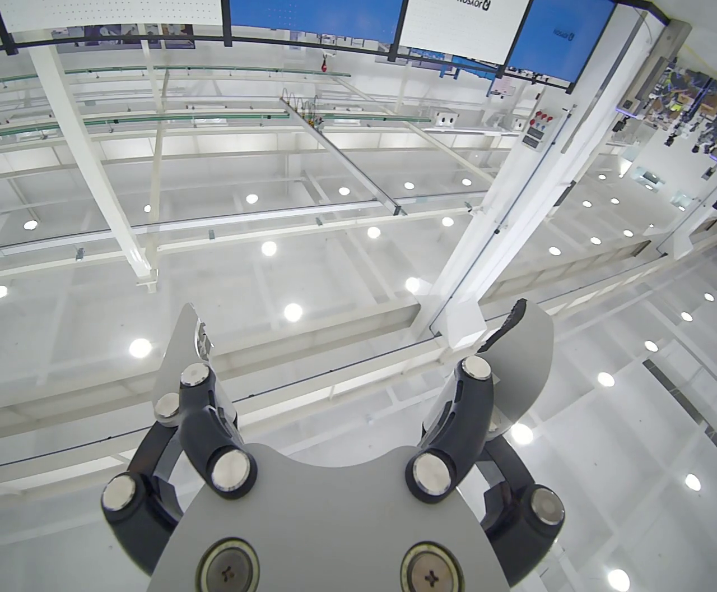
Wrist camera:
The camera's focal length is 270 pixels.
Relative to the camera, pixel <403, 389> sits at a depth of 11.4 ft.
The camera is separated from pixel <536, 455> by 9.0 ft.
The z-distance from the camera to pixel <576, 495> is 8.4 ft.
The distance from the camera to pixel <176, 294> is 11.3 ft.
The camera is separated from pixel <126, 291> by 10.9 ft.
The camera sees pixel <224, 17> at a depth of 3.9 ft.
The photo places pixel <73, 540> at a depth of 8.1 ft.
